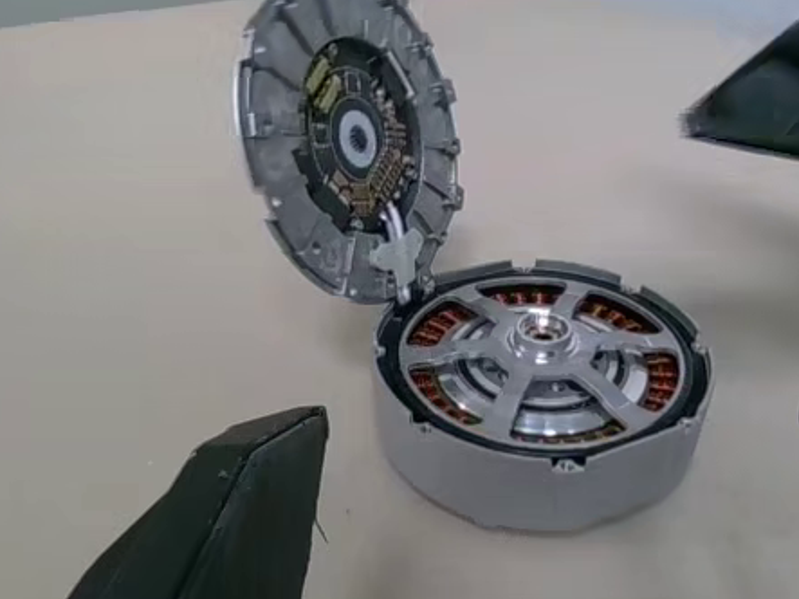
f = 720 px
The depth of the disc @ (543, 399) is 165 millimeters.
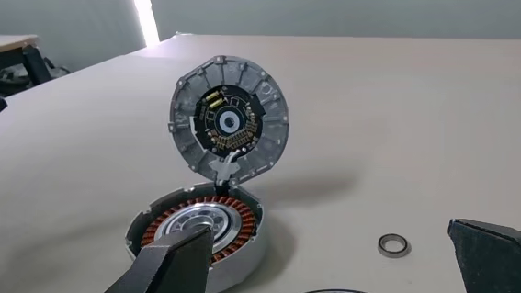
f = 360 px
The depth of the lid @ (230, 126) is 265 millimeters.
